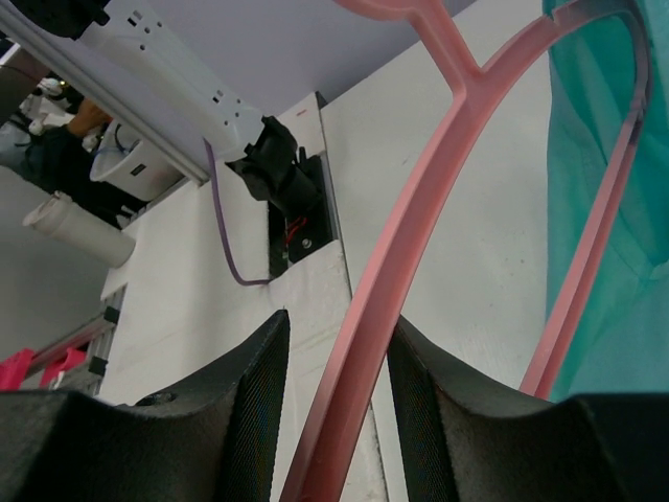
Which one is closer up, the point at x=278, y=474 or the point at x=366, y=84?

point at x=278, y=474

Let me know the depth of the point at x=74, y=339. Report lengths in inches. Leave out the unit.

32.4

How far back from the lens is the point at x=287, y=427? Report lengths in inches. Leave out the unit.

17.6

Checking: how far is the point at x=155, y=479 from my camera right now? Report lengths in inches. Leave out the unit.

1.8

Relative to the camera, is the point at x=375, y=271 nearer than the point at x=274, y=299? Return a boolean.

true

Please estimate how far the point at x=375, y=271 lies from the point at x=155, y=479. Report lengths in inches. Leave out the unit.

3.5

